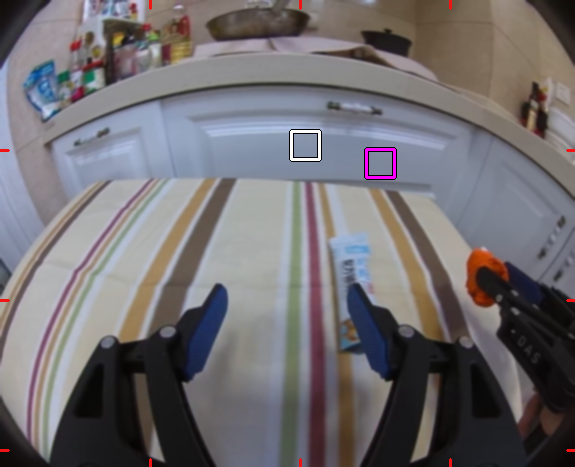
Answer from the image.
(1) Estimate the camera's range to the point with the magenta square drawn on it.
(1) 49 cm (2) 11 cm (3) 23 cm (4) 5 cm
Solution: (1) 49 cm
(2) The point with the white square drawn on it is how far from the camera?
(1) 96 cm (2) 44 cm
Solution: (2) 44 cm
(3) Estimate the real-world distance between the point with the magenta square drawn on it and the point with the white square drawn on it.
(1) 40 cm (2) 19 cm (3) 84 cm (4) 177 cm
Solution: (2) 19 cm
